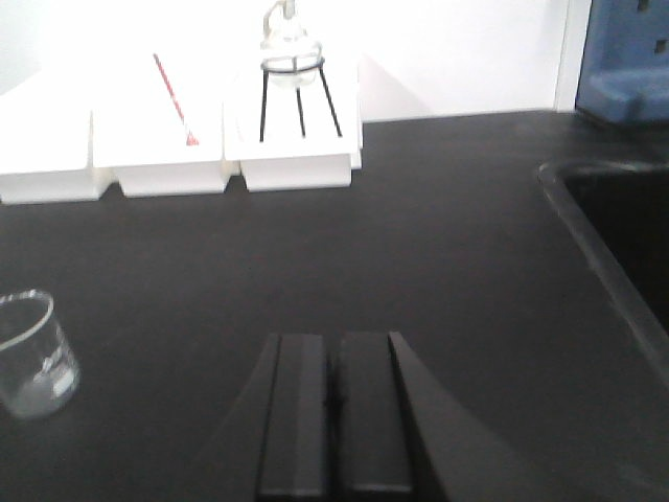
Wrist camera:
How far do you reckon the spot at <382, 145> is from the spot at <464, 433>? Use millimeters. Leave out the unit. 688
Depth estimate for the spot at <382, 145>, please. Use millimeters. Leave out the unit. 746
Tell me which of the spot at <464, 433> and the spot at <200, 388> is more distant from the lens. spot at <200, 388>
